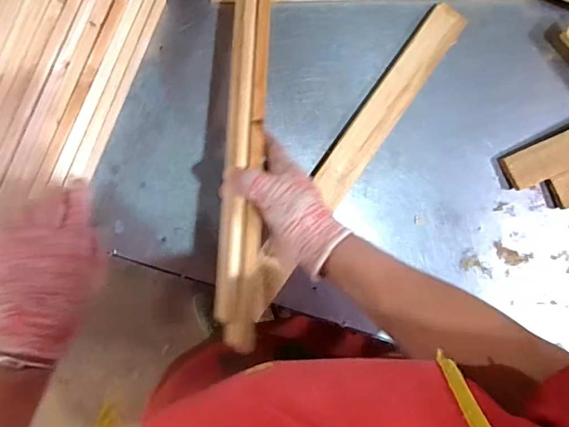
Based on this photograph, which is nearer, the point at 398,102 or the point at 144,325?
the point at 398,102

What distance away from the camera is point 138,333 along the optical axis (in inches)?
52.04

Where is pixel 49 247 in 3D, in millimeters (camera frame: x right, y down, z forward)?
(-219, 30, 394)

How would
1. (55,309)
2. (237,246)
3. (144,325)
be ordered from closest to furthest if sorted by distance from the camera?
(55,309) → (237,246) → (144,325)

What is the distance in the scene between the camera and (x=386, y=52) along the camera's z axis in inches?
24.46

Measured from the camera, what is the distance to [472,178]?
647 millimetres

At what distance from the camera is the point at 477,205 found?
0.653 meters

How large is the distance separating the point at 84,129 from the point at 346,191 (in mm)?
340

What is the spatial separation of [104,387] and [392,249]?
3.476 ft

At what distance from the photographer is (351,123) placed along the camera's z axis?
0.603 m

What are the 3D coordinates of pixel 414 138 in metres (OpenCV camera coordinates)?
(0.176, -0.106, 0.620)

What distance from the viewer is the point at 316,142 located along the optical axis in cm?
59.2

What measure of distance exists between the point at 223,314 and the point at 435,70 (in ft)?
1.418

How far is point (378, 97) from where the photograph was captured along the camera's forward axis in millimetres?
607

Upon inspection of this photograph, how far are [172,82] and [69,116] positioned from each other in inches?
5.50

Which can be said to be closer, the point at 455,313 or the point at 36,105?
the point at 455,313

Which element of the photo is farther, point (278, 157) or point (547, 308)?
point (547, 308)

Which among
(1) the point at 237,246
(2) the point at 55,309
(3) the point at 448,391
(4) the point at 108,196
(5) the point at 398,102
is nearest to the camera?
(3) the point at 448,391

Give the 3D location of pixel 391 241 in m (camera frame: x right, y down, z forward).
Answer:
(0.141, 0.034, 0.622)

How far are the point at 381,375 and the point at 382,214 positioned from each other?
36.3cm

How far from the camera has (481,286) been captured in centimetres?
65.4

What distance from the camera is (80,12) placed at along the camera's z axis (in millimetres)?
484

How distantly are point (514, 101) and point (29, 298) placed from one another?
66.4 cm
